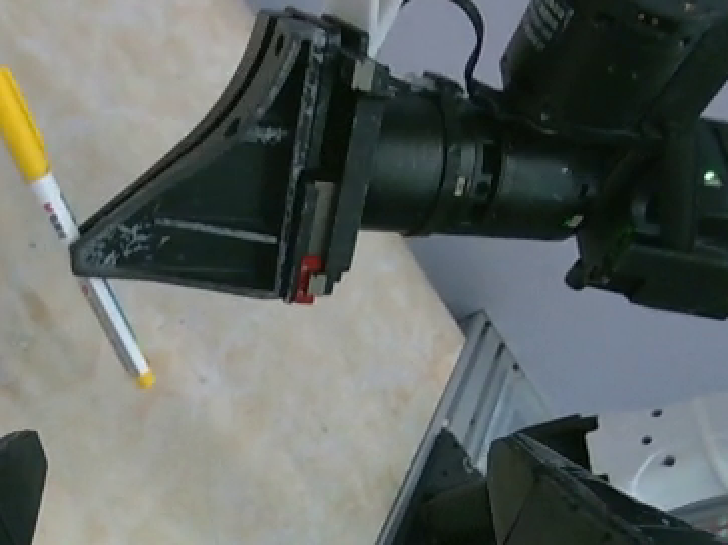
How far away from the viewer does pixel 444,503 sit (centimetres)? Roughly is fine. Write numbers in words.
Sixty centimetres.
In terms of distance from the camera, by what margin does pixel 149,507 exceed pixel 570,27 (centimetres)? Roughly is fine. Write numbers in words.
Thirteen centimetres.
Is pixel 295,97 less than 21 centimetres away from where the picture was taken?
No.
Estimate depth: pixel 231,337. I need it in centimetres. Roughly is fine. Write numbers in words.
Fifty-three centimetres.
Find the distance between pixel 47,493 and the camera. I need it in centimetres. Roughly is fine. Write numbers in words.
Thirty-six centimetres.
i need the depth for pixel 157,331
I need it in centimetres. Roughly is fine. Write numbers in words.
Forty-eight centimetres.
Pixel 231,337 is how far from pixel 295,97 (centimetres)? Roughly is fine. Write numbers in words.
Twenty-eight centimetres.
